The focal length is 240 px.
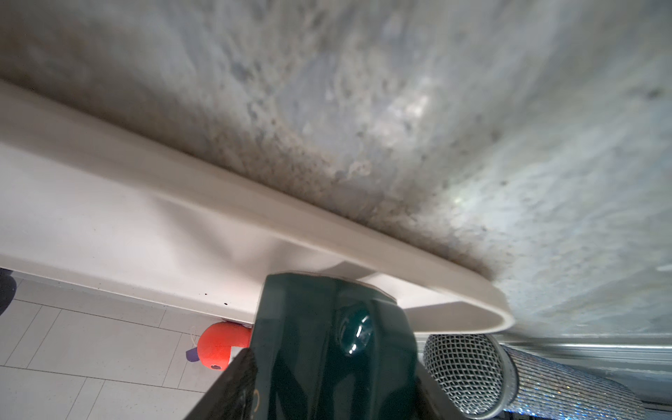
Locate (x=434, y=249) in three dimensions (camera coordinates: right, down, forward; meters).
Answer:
(0.038, 0.008, 0.081)

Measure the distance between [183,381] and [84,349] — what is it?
0.239 metres

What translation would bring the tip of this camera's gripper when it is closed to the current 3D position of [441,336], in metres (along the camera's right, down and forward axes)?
(0.078, 0.017, 0.059)

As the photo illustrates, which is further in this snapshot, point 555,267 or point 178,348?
point 178,348

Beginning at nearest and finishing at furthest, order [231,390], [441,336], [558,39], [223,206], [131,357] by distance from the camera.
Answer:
[558,39]
[223,206]
[231,390]
[441,336]
[131,357]

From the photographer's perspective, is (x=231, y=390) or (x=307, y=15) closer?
(x=307, y=15)

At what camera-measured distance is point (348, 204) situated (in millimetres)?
67

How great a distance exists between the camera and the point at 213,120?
0.161 ft

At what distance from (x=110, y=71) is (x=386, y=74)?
0.162ft

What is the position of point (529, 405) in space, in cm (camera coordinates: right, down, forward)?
(13.4, 10.8, 15.2)

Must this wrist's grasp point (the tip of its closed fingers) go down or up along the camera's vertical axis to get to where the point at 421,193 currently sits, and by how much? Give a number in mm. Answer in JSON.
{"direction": "up", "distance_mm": 58}

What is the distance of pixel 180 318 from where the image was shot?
26.09 inches

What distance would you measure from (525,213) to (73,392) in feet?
2.836

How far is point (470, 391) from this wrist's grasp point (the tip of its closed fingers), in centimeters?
10.2

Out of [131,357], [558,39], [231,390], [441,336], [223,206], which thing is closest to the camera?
[558,39]

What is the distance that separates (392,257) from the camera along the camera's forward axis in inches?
2.51

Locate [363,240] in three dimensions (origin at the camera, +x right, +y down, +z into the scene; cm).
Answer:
(1.0, 0.4, 6.2)

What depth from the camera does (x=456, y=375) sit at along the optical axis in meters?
0.138

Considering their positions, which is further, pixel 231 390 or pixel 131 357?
pixel 131 357

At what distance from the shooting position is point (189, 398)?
0.618m

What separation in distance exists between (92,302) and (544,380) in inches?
33.94

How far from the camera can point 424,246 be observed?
8.0cm

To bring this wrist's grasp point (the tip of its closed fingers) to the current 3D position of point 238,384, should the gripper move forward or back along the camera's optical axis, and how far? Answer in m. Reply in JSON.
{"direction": "back", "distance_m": 0.020}

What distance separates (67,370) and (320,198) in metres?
0.825

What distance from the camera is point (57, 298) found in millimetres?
573

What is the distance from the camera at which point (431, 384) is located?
0.233ft
